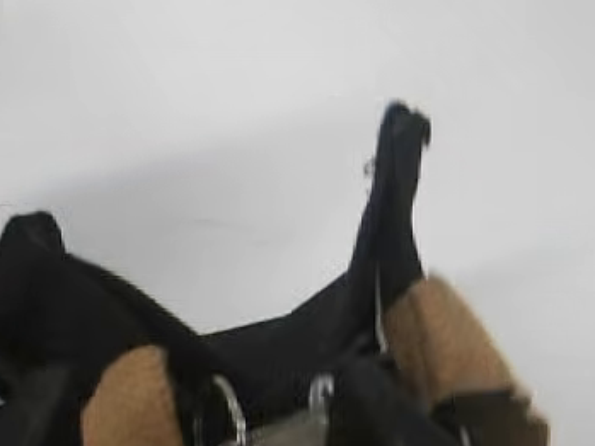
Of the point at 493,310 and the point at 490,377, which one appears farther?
the point at 493,310

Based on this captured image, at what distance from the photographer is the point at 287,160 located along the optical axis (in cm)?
39.2

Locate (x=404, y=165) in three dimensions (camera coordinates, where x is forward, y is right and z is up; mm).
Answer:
(183, 23, 12)

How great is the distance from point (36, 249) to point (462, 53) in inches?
12.33

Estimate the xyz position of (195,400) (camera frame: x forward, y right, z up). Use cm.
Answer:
(15.4, -1.9, -3.3)

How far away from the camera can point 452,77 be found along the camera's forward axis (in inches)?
16.69

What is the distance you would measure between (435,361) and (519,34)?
0.31 meters

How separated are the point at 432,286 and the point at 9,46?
1.007 ft

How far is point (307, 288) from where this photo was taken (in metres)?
0.36

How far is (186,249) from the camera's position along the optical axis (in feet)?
1.20

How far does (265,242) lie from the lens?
0.37 meters

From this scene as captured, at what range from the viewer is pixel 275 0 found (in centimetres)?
43.7

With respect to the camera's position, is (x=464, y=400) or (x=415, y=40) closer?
(x=464, y=400)

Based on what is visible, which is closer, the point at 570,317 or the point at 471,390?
the point at 471,390

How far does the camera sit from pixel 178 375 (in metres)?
0.16

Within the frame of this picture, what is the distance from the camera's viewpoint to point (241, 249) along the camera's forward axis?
14.47 inches

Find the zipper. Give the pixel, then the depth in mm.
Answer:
(261, 443), 149 mm
